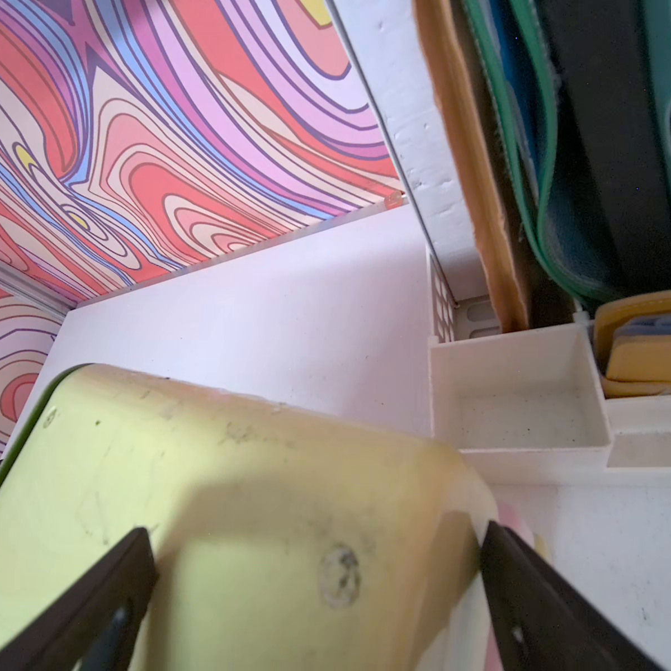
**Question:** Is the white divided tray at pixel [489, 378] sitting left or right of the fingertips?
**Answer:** Right.

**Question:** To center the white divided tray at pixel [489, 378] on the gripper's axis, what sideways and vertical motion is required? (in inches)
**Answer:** Right by 4.5 in, then down by 2.2 in.

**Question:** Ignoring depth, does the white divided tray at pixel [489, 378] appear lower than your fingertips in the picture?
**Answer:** No.

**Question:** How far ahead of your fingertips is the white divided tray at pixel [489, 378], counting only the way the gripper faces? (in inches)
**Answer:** ~6.4 in.

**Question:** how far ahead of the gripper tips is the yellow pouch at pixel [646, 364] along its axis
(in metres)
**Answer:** ~0.092 m.

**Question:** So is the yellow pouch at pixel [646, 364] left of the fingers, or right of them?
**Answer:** Right.

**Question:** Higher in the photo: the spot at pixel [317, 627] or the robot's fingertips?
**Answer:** The robot's fingertips.

